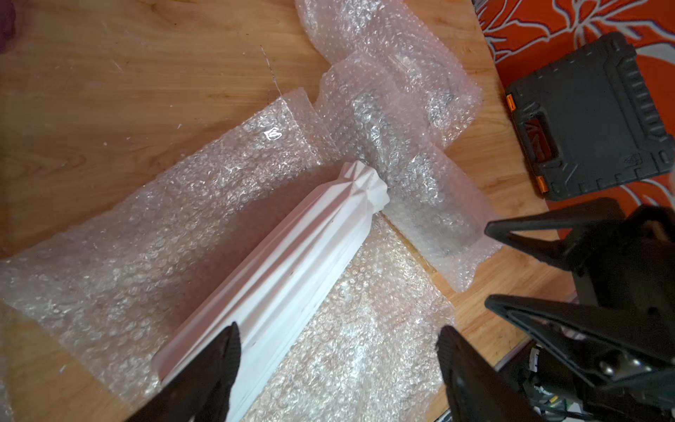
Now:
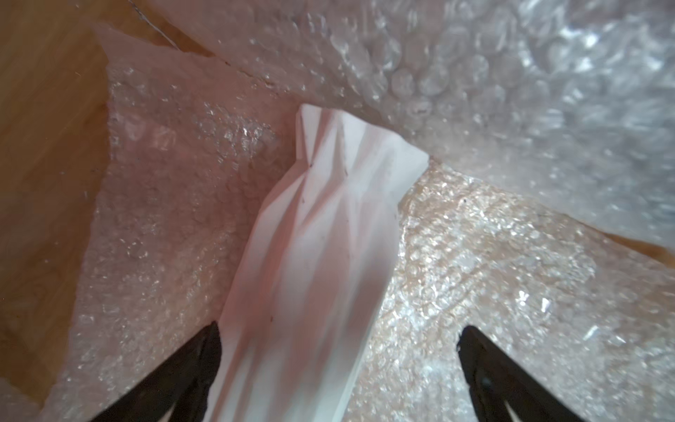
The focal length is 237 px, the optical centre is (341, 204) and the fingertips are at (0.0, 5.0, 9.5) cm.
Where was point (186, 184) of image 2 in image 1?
[268, 158]
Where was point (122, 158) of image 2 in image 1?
[245, 128]
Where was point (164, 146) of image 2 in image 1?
[269, 136]
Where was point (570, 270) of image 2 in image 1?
[416, 291]
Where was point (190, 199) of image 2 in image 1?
[264, 166]
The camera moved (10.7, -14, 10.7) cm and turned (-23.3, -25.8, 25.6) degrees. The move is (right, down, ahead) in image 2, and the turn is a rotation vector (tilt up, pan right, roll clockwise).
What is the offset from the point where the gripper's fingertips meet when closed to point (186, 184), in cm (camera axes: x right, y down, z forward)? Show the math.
Same point in image 1: (268, 158)
Lens distortion: small
With the camera's turn undone = (268, 158) rotated by (23.3, 25.8, -25.6) degrees = (335, 69)
Parallax in x = 335 - 186 = 149 px
Pixels from centre = 335 - 341 = -6 px
Depth = (focal length * move right - pixels from centre * move ahead) / parallax = (237 * 10.7 - (-6) * 10.7) / 149 = (2535.9 - (-64.2)) / 149 = 2600.1 / 149 = 17.5 cm
Right of the camera = (x - centre x) * depth / focal length = (186 - 341) * 17.5 / 237 = -11.4 cm
Down from the camera = (y - centre y) * depth / focal length = (184 - 204) * 17.5 / 237 = -1.5 cm
Offset = (right, down, depth) - fingertips = (-11.4, -1.5, 17.5) - (0.0, 5.0, 9.5) = (-11.4, -6.5, 8.0) cm
Between the fingers? no
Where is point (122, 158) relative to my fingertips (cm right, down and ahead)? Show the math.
Same point in image 1: (245, 128)
Lens distortion: small
With the camera's turn undone = (245, 128) rotated by (23.3, 25.8, -25.6) degrees = (300, 52)
Parallax in x = 300 - 122 = 178 px
Pixels from centre = 300 - 341 = -41 px
Depth = (focal length * move right - pixels from centre * move ahead) / parallax = (237 * 10.7 - (-41) * 10.7) / 178 = (2535.9 - (-438.7)) / 178 = 2974.6 / 178 = 16.7 cm
Right of the camera: about -15.5 cm
Down from the camera: about -3.0 cm
Offset = (right, down, depth) - fingertips = (-15.5, -3.0, 16.7) - (0.0, 5.0, 9.5) = (-15.5, -8.0, 7.2) cm
Between the fingers? no
